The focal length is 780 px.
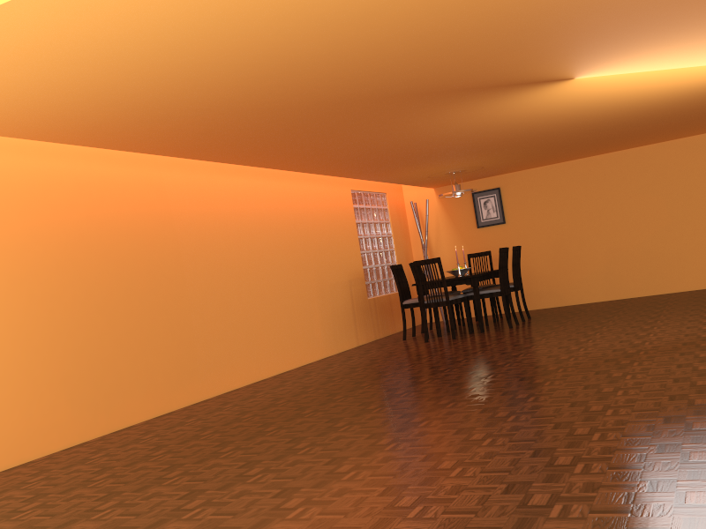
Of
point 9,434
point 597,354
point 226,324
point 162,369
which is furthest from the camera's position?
point 226,324

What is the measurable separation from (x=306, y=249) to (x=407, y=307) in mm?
1317

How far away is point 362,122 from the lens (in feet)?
16.6

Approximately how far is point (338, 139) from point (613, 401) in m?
2.79

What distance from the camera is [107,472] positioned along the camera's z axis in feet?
12.0

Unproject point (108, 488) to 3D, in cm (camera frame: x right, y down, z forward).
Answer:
(-105, 96, 331)

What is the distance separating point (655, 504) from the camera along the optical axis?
7.00 feet

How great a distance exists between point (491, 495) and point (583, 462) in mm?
409

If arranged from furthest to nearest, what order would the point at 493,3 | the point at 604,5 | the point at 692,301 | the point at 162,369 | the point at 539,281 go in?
the point at 539,281
the point at 692,301
the point at 162,369
the point at 604,5
the point at 493,3

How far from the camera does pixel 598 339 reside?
5886 mm

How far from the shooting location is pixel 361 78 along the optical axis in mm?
3929

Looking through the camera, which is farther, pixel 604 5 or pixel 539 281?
pixel 539 281

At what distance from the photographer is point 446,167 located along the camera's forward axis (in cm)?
820

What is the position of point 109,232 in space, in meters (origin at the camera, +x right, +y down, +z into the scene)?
(-1.61, -0.21, 5.14)

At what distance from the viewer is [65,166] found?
4.86 m

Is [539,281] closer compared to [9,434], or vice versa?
[9,434]

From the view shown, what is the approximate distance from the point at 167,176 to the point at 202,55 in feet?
9.03

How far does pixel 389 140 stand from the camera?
234 inches

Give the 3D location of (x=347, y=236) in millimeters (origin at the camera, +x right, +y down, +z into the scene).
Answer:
(-64, -303, 8533)

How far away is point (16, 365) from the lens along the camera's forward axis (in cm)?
429

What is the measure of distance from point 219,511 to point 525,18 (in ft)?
7.75

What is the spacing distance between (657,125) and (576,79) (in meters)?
3.10
